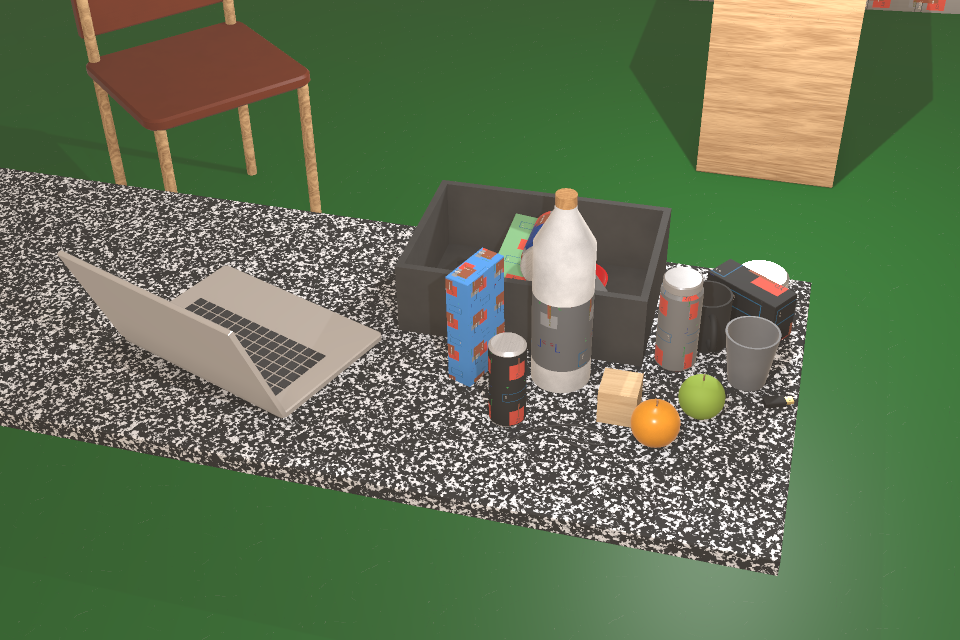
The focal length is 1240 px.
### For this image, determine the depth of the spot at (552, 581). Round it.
2.4 metres.

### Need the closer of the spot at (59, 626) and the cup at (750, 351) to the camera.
The cup at (750, 351).

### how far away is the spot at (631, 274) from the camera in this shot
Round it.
2.0 metres.

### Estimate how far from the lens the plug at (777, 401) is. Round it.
1.8 metres.

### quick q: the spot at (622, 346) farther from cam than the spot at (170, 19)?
No.

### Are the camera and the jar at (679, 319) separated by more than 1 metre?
Yes.

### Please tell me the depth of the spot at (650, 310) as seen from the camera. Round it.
1.9 metres.

